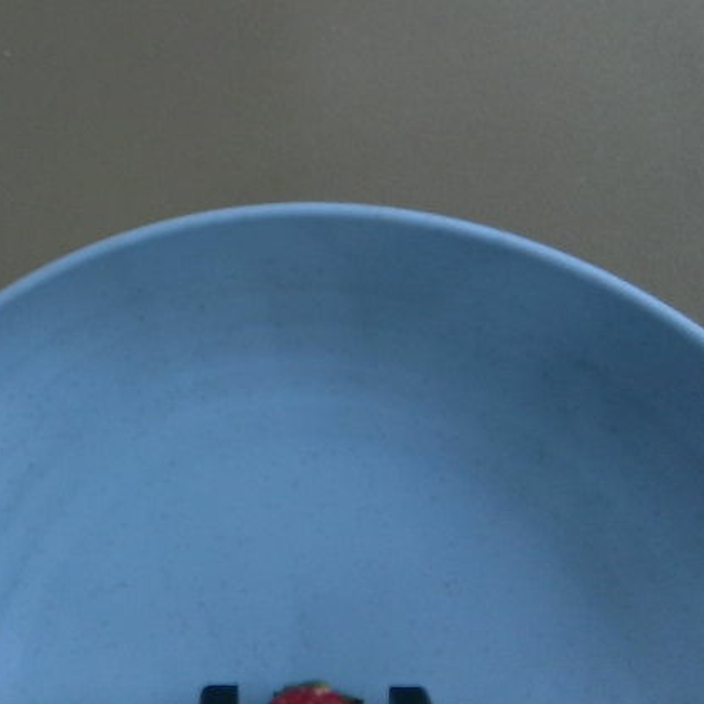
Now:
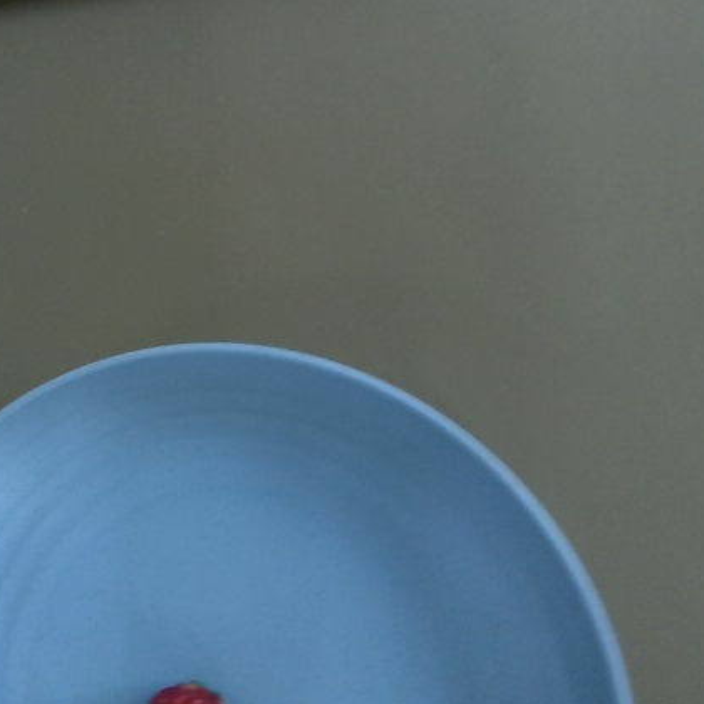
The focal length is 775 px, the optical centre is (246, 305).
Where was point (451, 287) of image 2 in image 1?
[644, 137]
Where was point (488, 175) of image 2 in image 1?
out of view
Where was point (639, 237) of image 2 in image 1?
out of view
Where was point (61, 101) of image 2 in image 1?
out of view
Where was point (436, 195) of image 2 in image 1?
[620, 6]
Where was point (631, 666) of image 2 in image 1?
out of view
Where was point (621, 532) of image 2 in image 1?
out of view
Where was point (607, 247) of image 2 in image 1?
out of view
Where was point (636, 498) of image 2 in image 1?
out of view
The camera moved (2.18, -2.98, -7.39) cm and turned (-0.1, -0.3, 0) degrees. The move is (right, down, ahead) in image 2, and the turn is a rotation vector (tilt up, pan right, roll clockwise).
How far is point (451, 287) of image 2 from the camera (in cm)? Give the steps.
Same point in image 1: (644, 137)
Lens distortion: small
Corrected for the turn = (644, 137) rotated by (0.1, 0.3, 0) degrees = (649, 135)
Shift in x = 649 - 451 = 198 px
Pixels from centre = 649 - 246 = 403 px
Depth = (focal length × move right - pixels from centre × move ahead) / shift = (775 × 2.18 - 403 × (-7.39)) / 198 = (1689.5 - (-2978.17)) / 198 = 4667.67 / 198 = 23.6 cm
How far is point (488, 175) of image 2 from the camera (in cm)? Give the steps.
Same point in image 1: out of view, so can't triangulate
Estimated depth ≈ 23.4 cm
